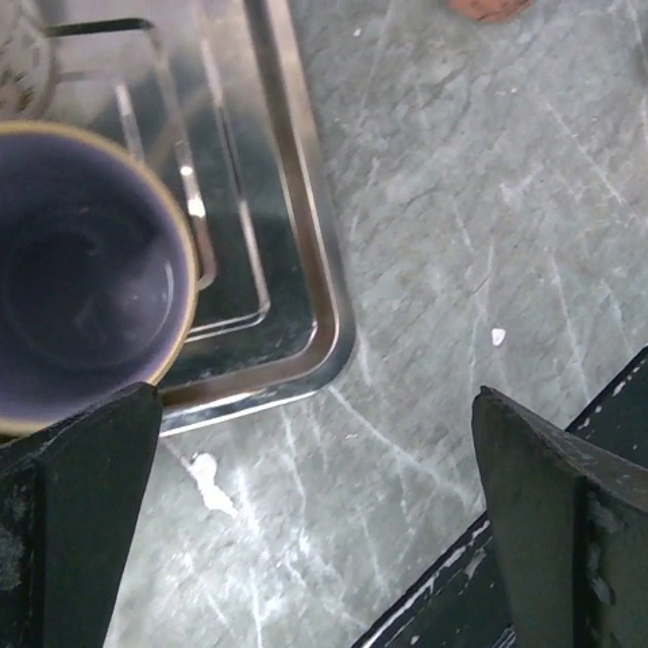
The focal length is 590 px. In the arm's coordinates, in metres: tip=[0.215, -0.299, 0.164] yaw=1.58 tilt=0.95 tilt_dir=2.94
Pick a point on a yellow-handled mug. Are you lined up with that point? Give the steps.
Yellow-handled mug: pixel (18, 286)
Going straight down, the gripper lands at: (239, 370)
Gap right in the image ≈ -0.101 m
Gap up in the image ≈ 0.038 m
Image right, in the arm's axes = (cos(yaw), sin(yaw)) = (cos(1.58), sin(1.58)) = (-0.009, 1.000)
Image up, in the arm's axes = (-sin(yaw), cos(yaw)) = (-1.000, -0.009)
Move = gap right · image right + gap up · image up = -0.101 · (-0.009, 1.000) + 0.038 · (-1.000, -0.009) = (-0.037, -0.101) m
Target = tip + move = (0.215, -0.299) + (-0.037, -0.101) = (0.178, -0.400) m
Length of the move = √((-0.037)² + (-0.101)²) = 0.108 m
Lined up (within 0.02 m)? 0.108 ≥ 0.02, so no
